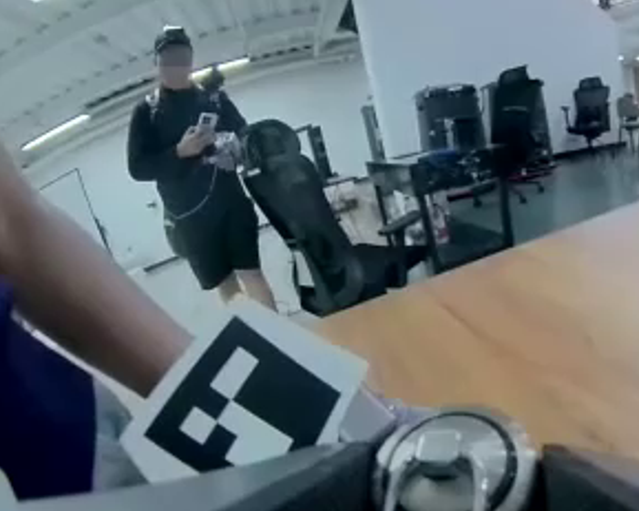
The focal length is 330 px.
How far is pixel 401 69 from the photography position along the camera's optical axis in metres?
2.442

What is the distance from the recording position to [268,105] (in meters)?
4.019

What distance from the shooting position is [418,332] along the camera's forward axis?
1.269 ft

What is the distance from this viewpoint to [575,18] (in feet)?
8.528

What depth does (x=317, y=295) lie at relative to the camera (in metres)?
1.342

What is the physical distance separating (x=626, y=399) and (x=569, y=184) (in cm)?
298.5

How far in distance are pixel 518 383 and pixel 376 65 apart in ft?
8.769

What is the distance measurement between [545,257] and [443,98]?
2.382 meters

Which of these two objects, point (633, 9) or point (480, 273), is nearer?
point (480, 273)

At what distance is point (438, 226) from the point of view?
1.705 m

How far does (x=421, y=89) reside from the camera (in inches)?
98.64

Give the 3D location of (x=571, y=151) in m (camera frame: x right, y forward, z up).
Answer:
(2.734, 2.967, 1.282)

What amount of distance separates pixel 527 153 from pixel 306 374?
2.853 m

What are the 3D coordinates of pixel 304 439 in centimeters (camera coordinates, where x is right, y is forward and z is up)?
(-0.9, 11.6, -6.5)

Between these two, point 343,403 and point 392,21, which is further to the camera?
point 392,21

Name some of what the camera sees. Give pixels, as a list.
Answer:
- lid [452, 507]

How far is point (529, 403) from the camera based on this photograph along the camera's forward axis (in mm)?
221

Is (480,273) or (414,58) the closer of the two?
(480,273)
